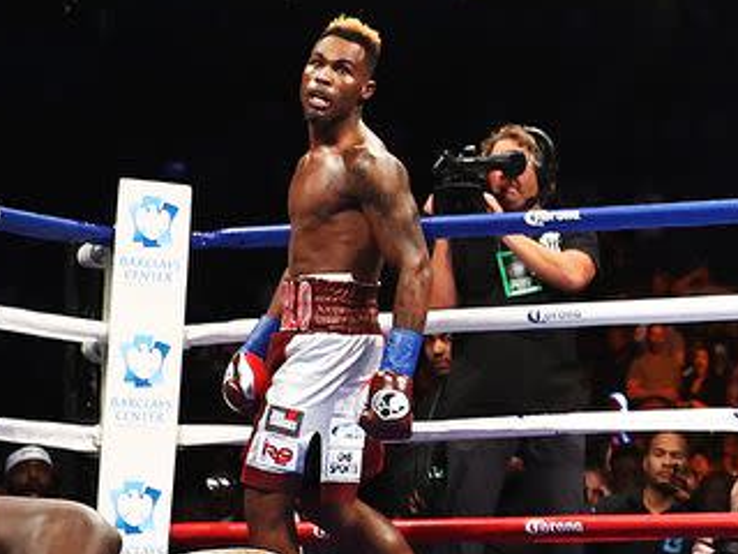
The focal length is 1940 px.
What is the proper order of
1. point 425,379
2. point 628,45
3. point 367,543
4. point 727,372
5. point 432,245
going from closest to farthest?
point 367,543
point 432,245
point 425,379
point 727,372
point 628,45

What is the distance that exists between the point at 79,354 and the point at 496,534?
111 centimetres

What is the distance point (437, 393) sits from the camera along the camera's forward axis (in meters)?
5.49

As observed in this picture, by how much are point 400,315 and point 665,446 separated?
1.75 metres

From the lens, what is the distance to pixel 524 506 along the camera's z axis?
502cm

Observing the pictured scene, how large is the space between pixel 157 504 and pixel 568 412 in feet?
3.55

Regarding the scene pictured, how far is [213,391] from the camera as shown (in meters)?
11.0

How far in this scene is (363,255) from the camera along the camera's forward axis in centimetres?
427

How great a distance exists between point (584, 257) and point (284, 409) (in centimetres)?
108

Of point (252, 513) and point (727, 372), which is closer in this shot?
point (252, 513)

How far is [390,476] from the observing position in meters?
5.50

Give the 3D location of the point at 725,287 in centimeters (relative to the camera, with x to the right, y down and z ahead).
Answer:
(212, 6, 1148)

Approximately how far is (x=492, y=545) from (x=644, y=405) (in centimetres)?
406

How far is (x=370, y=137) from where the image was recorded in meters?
4.35

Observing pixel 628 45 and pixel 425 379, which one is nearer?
pixel 425 379

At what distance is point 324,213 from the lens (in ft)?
14.0

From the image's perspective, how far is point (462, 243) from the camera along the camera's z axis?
5.18m

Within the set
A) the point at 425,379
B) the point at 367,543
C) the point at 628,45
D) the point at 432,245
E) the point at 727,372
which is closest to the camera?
the point at 367,543

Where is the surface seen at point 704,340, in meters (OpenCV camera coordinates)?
(1.74, 0.33, 10.01)

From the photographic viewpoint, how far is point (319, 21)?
577 inches

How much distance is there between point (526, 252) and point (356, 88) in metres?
0.72

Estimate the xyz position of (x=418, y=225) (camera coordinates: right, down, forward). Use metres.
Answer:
(0.11, -0.11, 4.27)
